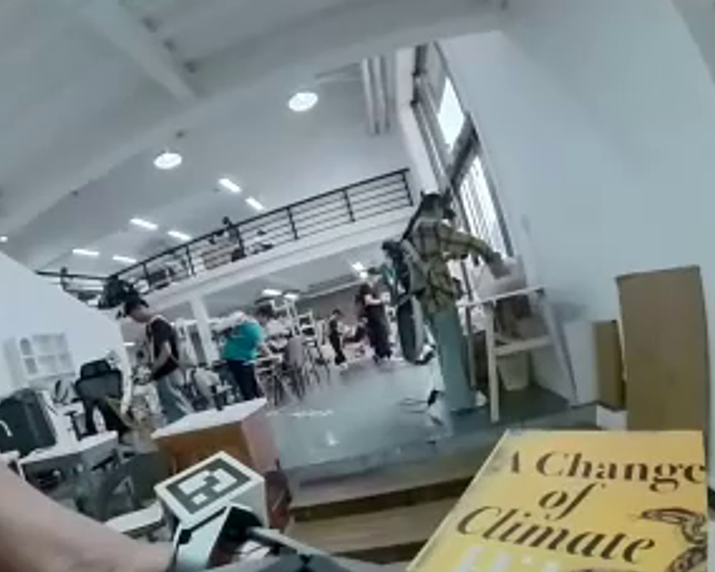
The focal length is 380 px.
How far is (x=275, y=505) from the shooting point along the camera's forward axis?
5.557ft

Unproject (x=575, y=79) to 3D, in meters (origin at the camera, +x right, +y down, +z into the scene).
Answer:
(0.971, -0.961, 1.597)

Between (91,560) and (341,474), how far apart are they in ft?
5.904

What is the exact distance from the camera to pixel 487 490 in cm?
26.3

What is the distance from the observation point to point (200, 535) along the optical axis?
190 millimetres

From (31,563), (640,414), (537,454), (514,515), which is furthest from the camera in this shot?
(640,414)

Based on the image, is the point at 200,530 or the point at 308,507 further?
the point at 308,507

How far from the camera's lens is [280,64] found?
1.869 m

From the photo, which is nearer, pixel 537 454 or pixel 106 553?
pixel 106 553

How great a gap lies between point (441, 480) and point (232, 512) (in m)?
1.548

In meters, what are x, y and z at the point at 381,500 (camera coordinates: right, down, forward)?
(0.123, 0.940, 1.515)

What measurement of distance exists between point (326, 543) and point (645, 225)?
5.998 feet

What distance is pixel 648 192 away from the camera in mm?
1327

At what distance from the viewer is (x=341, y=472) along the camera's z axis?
1794 millimetres

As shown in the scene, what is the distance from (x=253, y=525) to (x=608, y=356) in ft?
6.379

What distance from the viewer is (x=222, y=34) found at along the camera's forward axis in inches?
69.37

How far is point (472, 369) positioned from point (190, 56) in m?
2.330

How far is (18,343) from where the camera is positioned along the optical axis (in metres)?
2.870

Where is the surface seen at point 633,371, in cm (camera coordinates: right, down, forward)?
(122.5, 31.7, 148.5)

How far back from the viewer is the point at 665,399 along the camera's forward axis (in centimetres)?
127.9

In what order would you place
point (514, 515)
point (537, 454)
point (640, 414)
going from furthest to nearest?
point (640, 414) > point (537, 454) > point (514, 515)

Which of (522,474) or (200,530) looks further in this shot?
(522,474)

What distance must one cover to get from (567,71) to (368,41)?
94.0 cm
